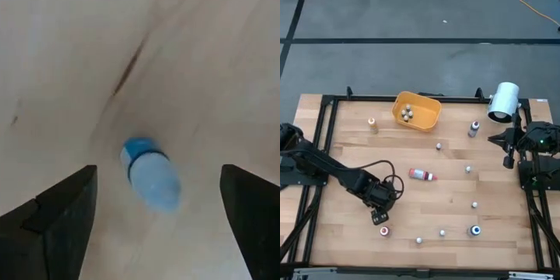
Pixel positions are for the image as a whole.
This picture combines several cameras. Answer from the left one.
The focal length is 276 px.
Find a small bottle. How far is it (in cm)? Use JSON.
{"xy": [150, 172], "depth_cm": 10.7}
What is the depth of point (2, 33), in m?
0.115
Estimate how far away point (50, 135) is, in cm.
12.9
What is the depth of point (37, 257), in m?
0.067
